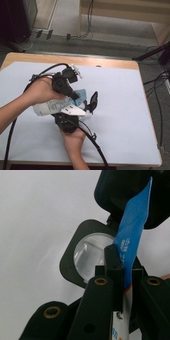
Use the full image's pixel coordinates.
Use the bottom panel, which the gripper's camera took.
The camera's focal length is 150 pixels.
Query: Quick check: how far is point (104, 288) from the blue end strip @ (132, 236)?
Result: 0.038 meters.
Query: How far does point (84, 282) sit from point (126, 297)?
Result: 0.086 meters.
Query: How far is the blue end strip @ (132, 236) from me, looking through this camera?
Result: 0.089 meters.
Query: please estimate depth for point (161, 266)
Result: 0.257 meters.
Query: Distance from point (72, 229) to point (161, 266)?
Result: 0.165 meters.
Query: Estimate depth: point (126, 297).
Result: 0.080 meters.
